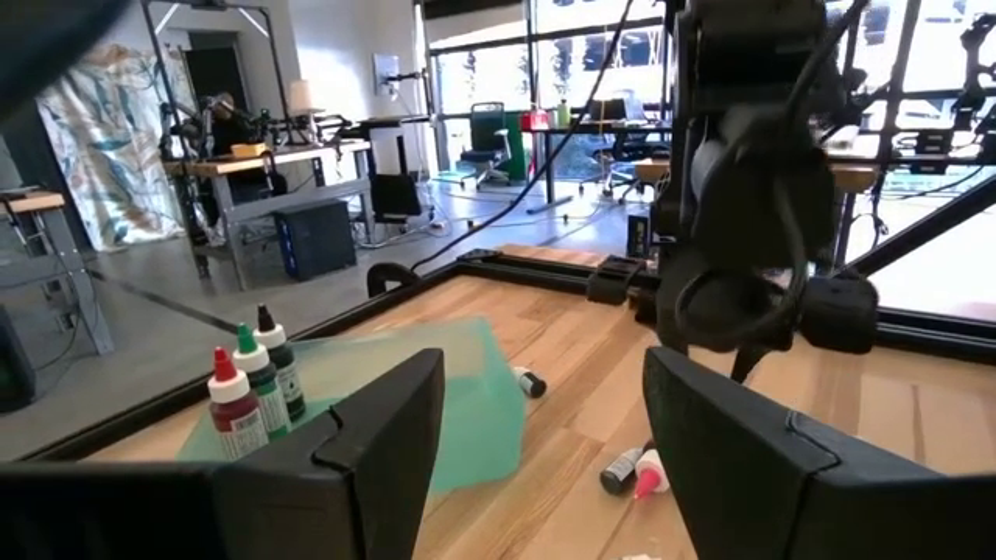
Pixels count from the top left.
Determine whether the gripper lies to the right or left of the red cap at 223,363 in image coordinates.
right

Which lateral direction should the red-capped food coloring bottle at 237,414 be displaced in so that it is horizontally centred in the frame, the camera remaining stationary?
right

